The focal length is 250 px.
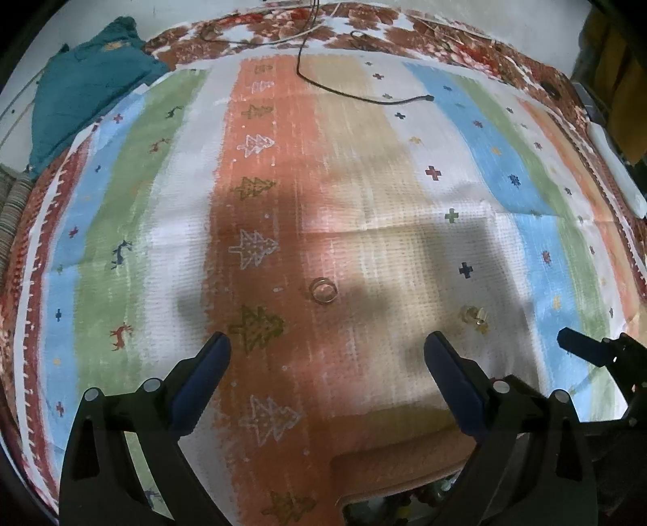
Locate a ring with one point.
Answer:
[322, 290]

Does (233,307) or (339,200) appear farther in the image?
(339,200)

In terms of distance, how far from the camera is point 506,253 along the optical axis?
0.690 feet

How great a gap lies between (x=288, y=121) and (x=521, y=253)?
12.03 inches

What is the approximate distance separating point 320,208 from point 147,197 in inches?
7.38

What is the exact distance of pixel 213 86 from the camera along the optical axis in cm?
28.7

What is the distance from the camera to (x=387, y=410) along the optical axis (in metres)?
0.159

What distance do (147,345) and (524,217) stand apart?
1.344ft

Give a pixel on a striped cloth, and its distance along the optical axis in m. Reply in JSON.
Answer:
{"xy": [121, 202], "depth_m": 0.205}

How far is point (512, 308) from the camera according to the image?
0.626 ft

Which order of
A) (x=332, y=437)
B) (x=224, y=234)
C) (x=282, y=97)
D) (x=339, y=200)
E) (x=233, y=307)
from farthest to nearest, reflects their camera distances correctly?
1. (x=282, y=97)
2. (x=339, y=200)
3. (x=224, y=234)
4. (x=233, y=307)
5. (x=332, y=437)

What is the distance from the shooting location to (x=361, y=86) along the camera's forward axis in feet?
0.981

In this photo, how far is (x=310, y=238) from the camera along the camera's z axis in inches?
8.08

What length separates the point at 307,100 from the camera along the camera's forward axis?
27.5 centimetres

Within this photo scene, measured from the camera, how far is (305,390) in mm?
159

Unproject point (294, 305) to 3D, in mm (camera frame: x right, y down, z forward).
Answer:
(-25, 29, 184)

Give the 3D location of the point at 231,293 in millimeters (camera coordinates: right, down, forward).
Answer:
(-74, 21, 181)

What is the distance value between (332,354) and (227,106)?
327 mm

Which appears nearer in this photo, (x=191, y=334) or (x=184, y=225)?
(x=191, y=334)

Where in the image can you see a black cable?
(364, 99)
